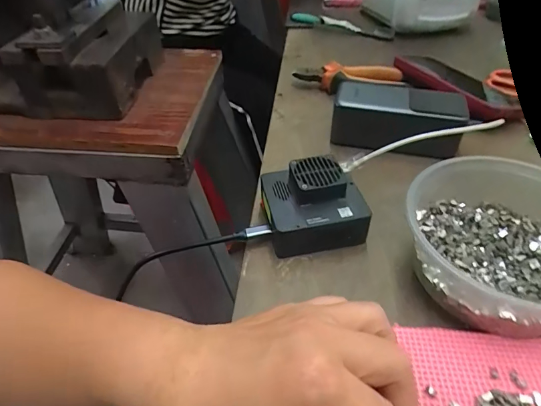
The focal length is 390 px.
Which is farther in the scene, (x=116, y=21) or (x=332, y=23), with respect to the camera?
(x=332, y=23)

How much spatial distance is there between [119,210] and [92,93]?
2.086 ft

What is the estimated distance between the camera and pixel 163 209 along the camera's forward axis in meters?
0.58

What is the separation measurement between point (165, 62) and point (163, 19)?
0.32m

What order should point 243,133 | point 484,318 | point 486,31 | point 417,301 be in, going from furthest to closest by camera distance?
1. point 243,133
2. point 486,31
3. point 417,301
4. point 484,318

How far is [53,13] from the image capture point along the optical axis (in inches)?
20.91

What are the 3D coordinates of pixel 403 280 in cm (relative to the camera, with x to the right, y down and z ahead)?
(10.2, 6.0, 29.7)

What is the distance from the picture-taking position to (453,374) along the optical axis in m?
0.23

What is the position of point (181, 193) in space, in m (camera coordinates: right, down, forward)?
(-0.128, -0.013, 0.554)

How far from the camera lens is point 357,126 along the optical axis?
41.3cm

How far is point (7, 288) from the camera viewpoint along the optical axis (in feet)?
0.91

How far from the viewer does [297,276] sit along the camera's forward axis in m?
0.30

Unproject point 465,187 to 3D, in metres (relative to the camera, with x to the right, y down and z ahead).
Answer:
(0.157, -0.012, 0.311)

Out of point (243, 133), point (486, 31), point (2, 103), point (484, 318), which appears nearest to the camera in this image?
point (484, 318)

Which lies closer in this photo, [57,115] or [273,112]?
[273,112]

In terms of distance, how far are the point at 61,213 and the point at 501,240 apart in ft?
3.56

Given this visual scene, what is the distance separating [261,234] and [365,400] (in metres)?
0.17

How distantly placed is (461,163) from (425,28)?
0.44 m

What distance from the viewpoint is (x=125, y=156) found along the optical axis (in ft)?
1.68

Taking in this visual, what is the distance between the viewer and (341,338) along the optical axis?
0.18 meters

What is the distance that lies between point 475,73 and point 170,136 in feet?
1.65

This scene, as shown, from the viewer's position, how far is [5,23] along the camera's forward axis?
54.0cm

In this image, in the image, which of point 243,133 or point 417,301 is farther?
point 243,133
